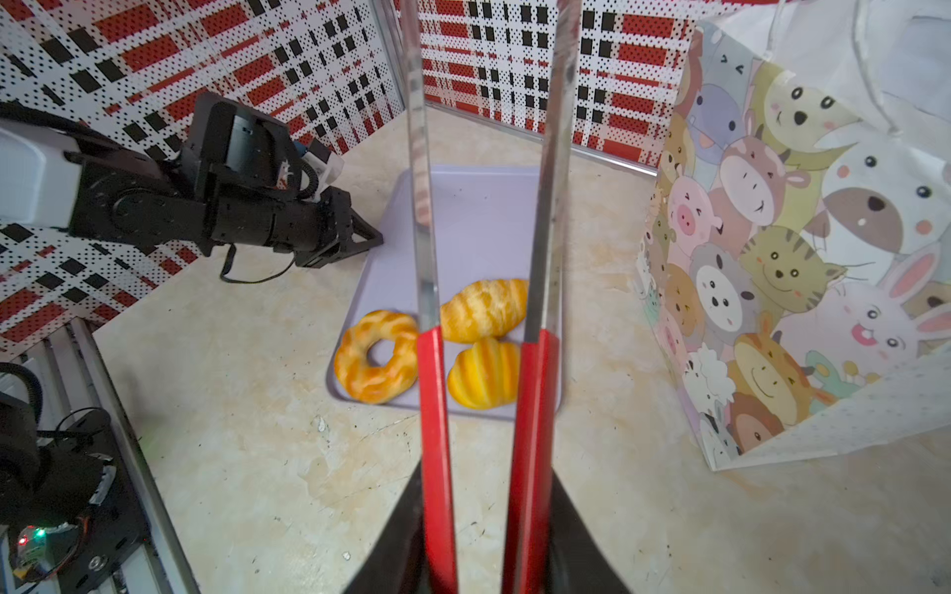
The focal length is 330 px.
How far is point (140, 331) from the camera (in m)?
0.496
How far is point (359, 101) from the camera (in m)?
0.751
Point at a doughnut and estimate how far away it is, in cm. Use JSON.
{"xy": [371, 384], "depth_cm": 36.5}
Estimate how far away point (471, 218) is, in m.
0.533
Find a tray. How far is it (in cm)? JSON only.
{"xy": [483, 199], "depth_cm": 55.5}
